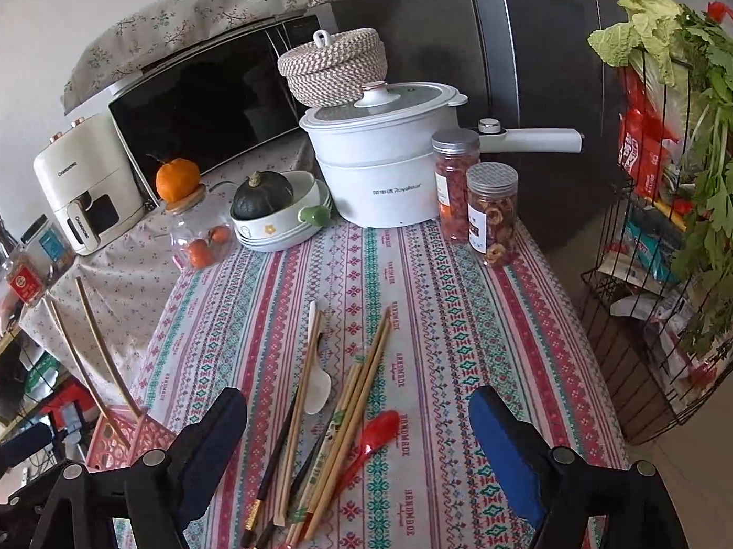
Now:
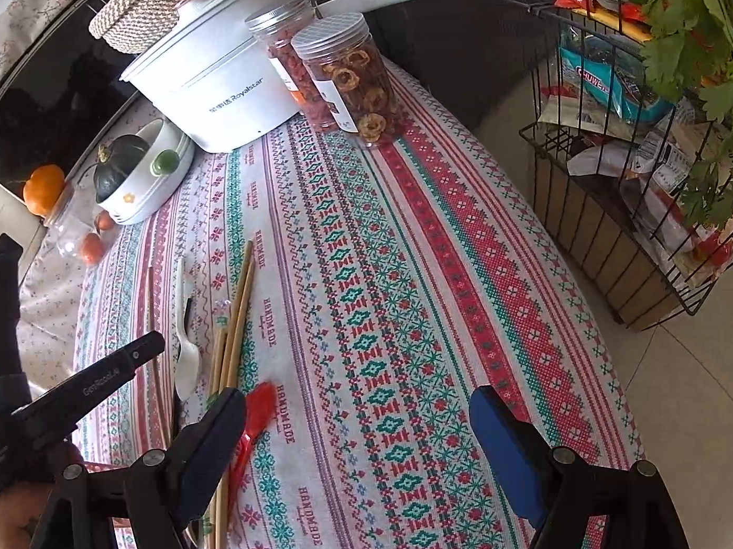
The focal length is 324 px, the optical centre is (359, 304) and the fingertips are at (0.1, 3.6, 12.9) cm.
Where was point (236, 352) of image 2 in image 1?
[369, 385]
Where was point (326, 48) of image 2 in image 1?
[492, 192]
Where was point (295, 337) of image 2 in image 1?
[421, 384]
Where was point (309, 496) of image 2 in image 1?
[413, 496]
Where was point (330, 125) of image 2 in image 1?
[458, 238]
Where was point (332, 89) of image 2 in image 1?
[482, 219]
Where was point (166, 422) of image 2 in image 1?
[275, 425]
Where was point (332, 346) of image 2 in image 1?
[450, 395]
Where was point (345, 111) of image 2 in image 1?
[484, 237]
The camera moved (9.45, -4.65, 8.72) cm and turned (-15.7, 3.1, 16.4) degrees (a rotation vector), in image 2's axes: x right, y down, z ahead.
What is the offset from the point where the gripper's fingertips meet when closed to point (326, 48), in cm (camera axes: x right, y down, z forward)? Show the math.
In image 1: (492, 192)
Lens distortion: too large to triangulate
Estimated depth ~ 17.0 cm
Right of the camera ~ -2.3 cm
Down from the camera ~ -17.6 cm
Offset = (right, down, depth) - fingertips = (-2.3, -17.6, 17.0) - (0.1, 3.6, 12.9) = (-2.4, -21.2, 4.1) cm
Between the fingers? no
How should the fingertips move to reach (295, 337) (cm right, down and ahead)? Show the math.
In image 1: (421, 384)
Lens distortion: small
Without the rotation = (421, 384) rotated by (15.7, -3.1, -16.4) degrees = (409, 277)
Shift in x = 409 - 295 = 114 px
Pixels from centre = 409 - 359 = 50 px
Depth = (focal length * move right - pixels from centre * move ahead) / shift = (324 * 9.45 - 50 * 8.72) / 114 = (3061.8 - 436) / 114 = 2625.8 / 114 = 23.0 cm
Right of the camera ~ -4.7 cm
Down from the camera ~ 2.4 cm
Offset = (right, down, depth) - fingertips = (-4.7, 2.4, 23.0) - (0.1, 3.6, 12.9) = (-4.8, -1.2, 10.1) cm
Between the fingers? no
